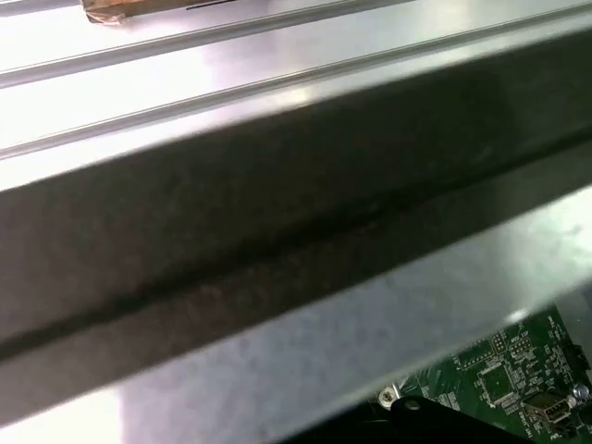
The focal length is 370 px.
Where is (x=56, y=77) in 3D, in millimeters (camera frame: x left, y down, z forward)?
(123, -77, 188)

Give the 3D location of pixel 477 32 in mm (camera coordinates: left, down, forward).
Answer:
(-120, -126, 238)

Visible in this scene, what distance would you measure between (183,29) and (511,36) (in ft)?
0.693

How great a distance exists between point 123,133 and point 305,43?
0.116 m

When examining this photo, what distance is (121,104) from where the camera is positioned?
19.2 centimetres

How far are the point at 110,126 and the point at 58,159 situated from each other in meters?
0.030

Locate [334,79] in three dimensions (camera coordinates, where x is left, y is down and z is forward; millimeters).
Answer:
(-24, -86, 215)

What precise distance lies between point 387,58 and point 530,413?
0.208 meters

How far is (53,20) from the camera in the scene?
0.193 metres

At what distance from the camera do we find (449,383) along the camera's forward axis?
0.578 feet

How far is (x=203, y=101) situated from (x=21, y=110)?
0.090m

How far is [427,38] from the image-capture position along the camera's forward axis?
230 mm

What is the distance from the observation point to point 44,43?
0.190m

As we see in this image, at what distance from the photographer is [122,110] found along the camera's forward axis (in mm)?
192

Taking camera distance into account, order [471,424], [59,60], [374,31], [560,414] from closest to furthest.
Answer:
[471,424] < [560,414] < [59,60] < [374,31]

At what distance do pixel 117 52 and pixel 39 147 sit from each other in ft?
0.213

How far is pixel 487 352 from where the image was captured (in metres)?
0.183

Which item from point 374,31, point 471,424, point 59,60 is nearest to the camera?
point 471,424

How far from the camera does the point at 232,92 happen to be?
20.3 centimetres

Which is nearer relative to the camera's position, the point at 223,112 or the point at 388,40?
the point at 223,112

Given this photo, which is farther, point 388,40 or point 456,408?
point 388,40

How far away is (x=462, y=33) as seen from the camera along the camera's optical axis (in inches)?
9.26

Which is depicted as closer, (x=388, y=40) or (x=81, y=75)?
(x=81, y=75)
